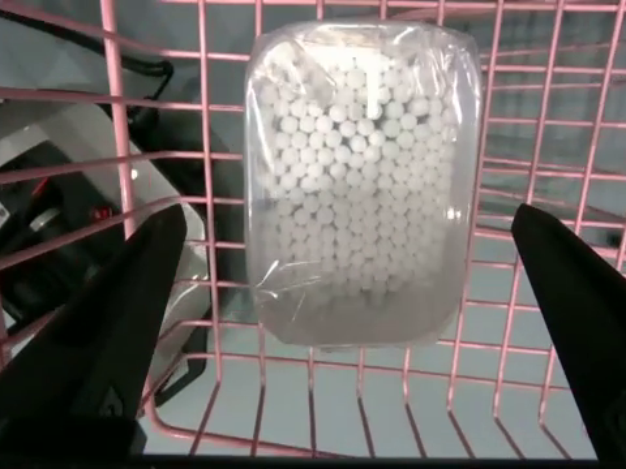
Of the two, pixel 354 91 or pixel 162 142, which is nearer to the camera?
pixel 354 91

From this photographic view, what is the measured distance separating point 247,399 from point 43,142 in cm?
58.8

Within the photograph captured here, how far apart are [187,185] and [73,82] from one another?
0.361 meters

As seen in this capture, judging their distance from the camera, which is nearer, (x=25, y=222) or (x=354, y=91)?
(x=354, y=91)

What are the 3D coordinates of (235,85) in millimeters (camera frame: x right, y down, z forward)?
(-140, -264, 762)

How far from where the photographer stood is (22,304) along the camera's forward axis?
0.637m

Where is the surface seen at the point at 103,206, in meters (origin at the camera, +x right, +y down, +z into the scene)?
(-0.319, -0.042, 0.651)

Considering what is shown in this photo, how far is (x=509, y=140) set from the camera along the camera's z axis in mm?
721

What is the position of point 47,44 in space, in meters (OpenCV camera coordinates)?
(-0.497, -0.355, 0.799)

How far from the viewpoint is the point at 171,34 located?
751 mm

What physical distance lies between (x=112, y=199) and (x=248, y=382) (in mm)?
447

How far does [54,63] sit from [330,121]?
2.923 feet

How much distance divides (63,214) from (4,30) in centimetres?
42.0

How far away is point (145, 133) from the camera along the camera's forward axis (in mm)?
650

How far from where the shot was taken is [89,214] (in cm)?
66.2

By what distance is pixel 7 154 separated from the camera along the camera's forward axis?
629mm

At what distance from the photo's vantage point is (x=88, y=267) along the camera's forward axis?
0.697 meters

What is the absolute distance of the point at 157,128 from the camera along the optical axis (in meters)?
0.688

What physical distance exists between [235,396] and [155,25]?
71.5 centimetres

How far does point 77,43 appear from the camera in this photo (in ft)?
2.594
